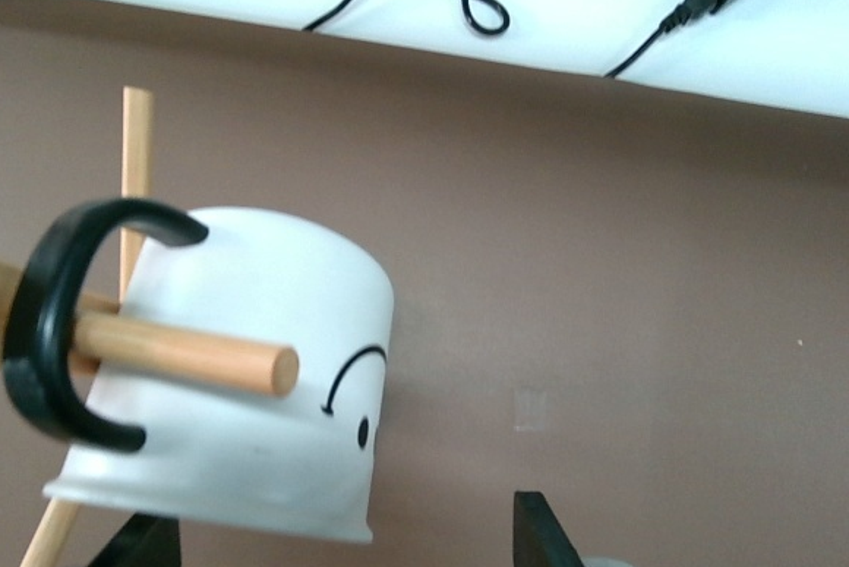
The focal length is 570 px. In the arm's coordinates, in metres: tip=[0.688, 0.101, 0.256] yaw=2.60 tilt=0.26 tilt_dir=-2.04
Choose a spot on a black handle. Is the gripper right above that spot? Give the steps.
Black handle: pixel (60, 321)
Spot straight below the gripper: (349, 506)
Gap right in the picture: about -0.052 m
Gap up in the picture: about 0.048 m
Picture right, in the arm's axes = (cos(yaw), sin(yaw)) = (cos(2.60), sin(2.60)) = (-0.857, 0.516)
Picture up, in the arm's axes = (-sin(yaw), cos(yaw)) = (-0.516, -0.857)
Move = gap right * picture right + gap up * picture up = -0.052 * (-0.857, 0.516) + 0.048 * (-0.516, -0.857) = (0.020, -0.068) m
Goal = tip + move = (0.688, 0.101) + (0.020, -0.068) = (0.708, 0.033) m
Length of the move = sqrt(0.020^2 + (-0.068)^2) = 0.071 m
Lined up (within 0.02 m)? 0.071 >= 0.02, so no
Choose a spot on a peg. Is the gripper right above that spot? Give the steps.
Peg: pixel (183, 352)
Spot straight below the gripper: (349, 506)
Gap right in the picture: about -0.026 m
Gap up in the picture: about 0.041 m
Picture right, in the arm's axes = (cos(yaw), sin(yaw)) = (cos(2.60), sin(2.60)) = (-0.857, 0.516)
Picture up, in the arm's axes = (-sin(yaw), cos(yaw)) = (-0.516, -0.857)
Move = gap right * picture right + gap up * picture up = -0.026 * (-0.857, 0.516) + 0.041 * (-0.516, -0.857) = (0.001, -0.049) m
Goal = tip + move = (0.688, 0.101) + (0.001, -0.049) = (0.689, 0.052) m
Length of the move = sqrt(0.001^2 + (-0.049)^2) = 0.049 m
Lined up (within 0.02 m)? 0.049 >= 0.02, so no
